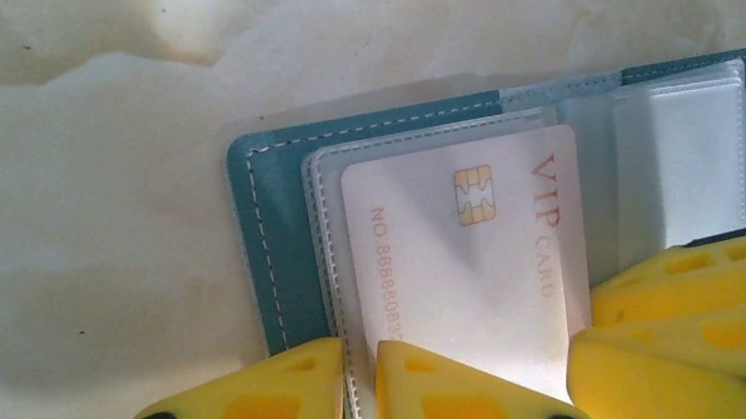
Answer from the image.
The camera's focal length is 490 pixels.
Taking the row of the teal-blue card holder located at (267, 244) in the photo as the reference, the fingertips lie below it.
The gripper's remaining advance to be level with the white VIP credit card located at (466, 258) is 13 mm.
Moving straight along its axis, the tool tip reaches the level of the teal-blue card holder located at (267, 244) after 6 mm.
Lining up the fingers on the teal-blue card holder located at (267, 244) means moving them 17 mm left and 23 mm up.
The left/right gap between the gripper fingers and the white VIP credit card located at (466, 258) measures 21 mm right.
